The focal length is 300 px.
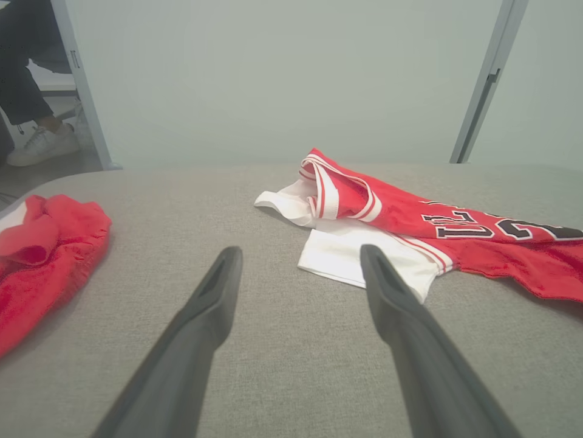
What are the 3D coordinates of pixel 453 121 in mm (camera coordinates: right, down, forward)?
(463, -279, 836)

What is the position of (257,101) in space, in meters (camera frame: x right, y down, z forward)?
(-0.085, -0.293, 0.767)

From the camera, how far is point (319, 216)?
316 mm

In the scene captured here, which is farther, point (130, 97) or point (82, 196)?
point (130, 97)

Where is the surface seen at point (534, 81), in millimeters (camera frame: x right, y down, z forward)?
(672, -384, 787)

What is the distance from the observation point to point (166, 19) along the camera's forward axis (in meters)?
0.658

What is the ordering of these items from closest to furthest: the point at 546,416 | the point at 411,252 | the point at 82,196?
the point at 546,416 < the point at 411,252 < the point at 82,196

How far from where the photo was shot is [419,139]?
85.8 cm

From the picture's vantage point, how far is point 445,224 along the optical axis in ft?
1.031

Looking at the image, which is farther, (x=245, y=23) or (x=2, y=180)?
(x=2, y=180)

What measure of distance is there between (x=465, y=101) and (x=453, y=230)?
26.52 inches

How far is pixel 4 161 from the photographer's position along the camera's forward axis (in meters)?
1.392

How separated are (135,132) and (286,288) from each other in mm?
705

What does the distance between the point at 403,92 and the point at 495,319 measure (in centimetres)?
68.5

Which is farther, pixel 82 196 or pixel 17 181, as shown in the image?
pixel 17 181

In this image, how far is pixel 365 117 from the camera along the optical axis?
0.809 metres

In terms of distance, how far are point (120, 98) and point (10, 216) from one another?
52.0 centimetres

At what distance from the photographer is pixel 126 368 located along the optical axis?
21.8 cm

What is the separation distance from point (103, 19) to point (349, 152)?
64.6cm

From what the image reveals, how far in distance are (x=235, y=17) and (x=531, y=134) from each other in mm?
903

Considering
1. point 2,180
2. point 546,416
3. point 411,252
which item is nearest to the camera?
point 546,416

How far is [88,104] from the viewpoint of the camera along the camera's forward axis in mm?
739

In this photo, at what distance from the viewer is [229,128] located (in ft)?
2.623
